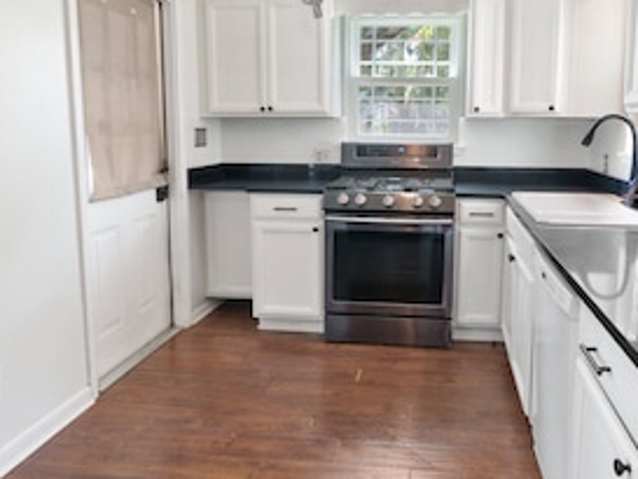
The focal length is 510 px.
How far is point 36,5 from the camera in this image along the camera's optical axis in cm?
209

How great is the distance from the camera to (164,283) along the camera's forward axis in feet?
10.8

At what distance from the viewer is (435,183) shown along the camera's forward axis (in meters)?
3.15

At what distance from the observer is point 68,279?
8.05 feet

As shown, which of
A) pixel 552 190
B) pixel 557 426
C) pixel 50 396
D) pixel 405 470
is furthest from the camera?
pixel 552 190

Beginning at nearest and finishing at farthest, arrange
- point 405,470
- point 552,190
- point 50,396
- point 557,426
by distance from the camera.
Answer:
point 557,426 → point 405,470 → point 50,396 → point 552,190

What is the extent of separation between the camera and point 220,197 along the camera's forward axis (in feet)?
11.3

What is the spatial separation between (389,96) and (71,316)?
2208 millimetres

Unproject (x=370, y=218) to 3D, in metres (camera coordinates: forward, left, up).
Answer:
(2.89, -0.33, 0.14)

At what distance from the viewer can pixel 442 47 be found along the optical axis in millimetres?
3183

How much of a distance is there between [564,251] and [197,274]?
98.9 inches

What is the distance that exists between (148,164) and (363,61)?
151cm

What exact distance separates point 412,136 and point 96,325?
2.12 m

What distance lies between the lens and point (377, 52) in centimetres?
330

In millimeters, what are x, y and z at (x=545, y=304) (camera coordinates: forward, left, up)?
(1698, -810, -219)

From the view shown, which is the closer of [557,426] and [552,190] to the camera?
[557,426]

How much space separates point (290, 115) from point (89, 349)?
1.71 m

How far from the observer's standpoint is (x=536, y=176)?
3.15m

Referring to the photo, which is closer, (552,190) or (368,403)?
(368,403)

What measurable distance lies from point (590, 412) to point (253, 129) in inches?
115

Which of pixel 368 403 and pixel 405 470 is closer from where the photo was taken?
pixel 405 470

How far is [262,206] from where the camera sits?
313 cm

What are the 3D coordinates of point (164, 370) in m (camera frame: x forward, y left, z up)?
(2.91, 0.74, -0.64)
